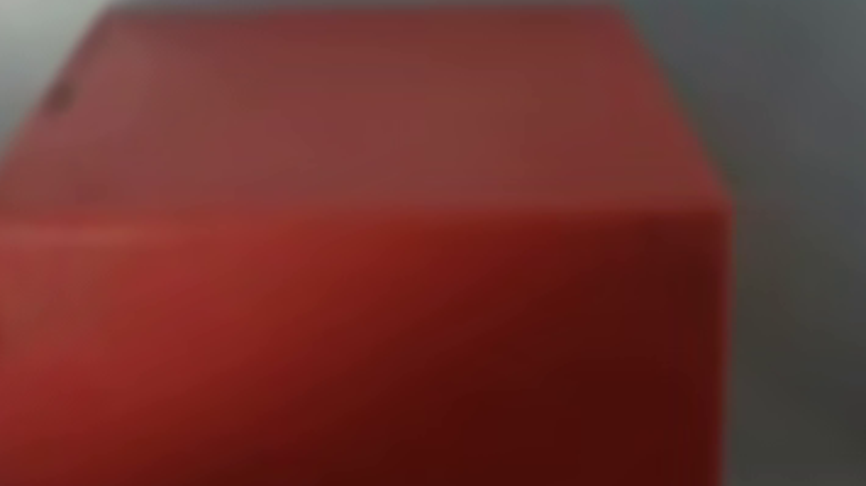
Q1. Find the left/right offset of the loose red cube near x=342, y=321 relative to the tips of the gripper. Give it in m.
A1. 0.009 left

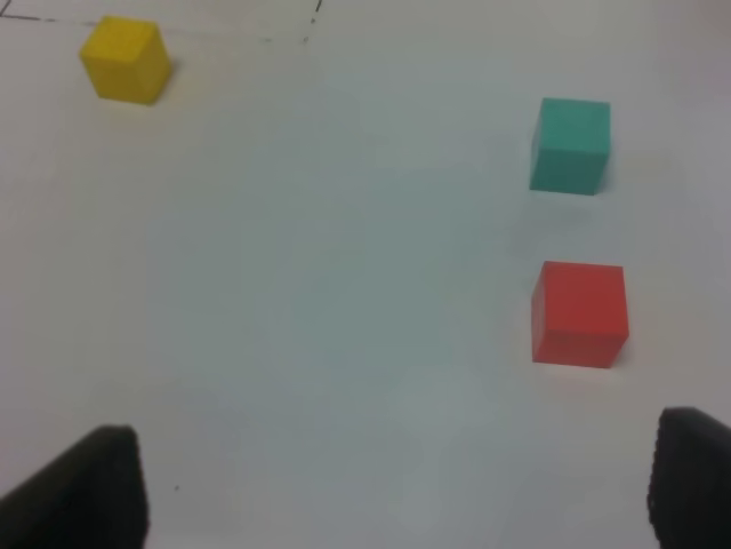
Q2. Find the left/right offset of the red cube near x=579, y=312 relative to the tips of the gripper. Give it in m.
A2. 0.101 right

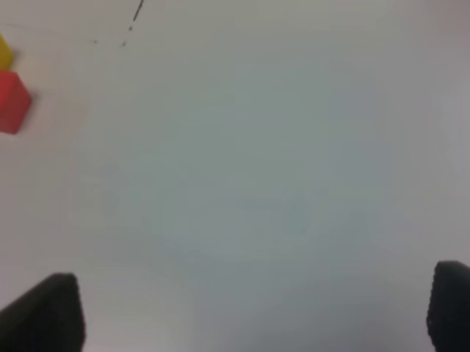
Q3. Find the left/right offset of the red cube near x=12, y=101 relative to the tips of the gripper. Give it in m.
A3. 0.179 left

